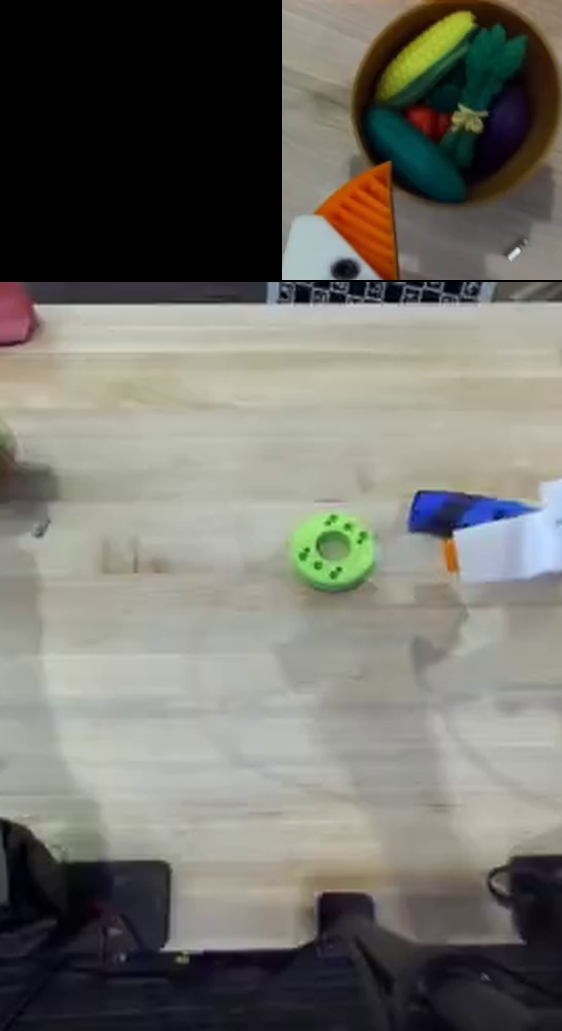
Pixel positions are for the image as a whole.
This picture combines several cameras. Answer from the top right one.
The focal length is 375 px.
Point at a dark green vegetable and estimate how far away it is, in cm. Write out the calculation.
Position in the image: (416, 154)
Endpoints: (368, 117), (462, 200)
Apparent size = √((462 - 368)² + (200 - 117)²) = 125 px
Physical size ≈ 9.5 cm
Distance from the camera = focal length · physical size / apparent size = 375 · 9.5 / 125 = 28.5 cm
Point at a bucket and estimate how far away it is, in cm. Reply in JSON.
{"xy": [540, 123], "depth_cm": 27.4}
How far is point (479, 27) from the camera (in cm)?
27.9
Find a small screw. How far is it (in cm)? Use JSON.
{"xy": [517, 250], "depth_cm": 35.1}
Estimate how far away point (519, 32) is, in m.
0.27
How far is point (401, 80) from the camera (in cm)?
27.6
